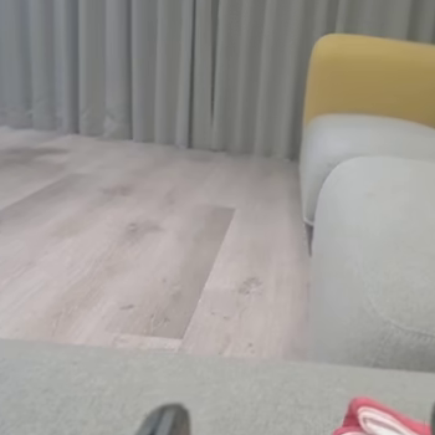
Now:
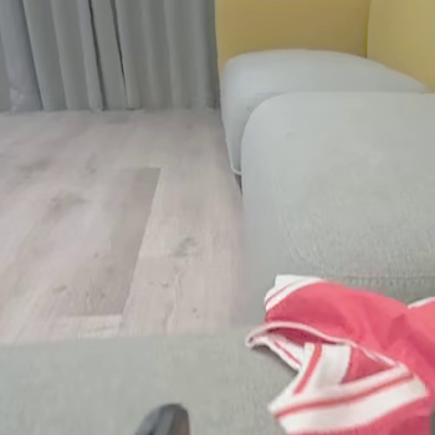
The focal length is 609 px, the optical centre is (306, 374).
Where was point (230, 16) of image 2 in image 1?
[321, 78]
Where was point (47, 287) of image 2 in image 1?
[115, 303]
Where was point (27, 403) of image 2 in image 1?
[127, 399]
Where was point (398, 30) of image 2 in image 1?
out of view
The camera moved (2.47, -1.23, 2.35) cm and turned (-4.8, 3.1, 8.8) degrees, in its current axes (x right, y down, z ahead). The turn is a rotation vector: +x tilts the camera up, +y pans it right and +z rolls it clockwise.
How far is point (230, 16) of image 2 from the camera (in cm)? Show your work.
Match in image 1: (321, 78)
Lens distortion: too large to triangulate
Estimated depth ~ 245.9 cm
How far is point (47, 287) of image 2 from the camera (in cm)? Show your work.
Match in image 1: (115, 303)
Lens distortion: small
With the camera's turn undone = (115, 303) rotated by (4.8, -3.1, -8.8) degrees = (63, 283)
Shift in x = 63 - 47 = 16 px
Pixels from centre = 63 - 306 = -243 px
Depth = (focal length * move right - pixels from centre * move ahead) / shift = (609 * 2.47 - (-243) * 2.35) / 16 = (1504.23 - (-571.05)) / 16 = 2075.28 / 16 = 129.7 cm
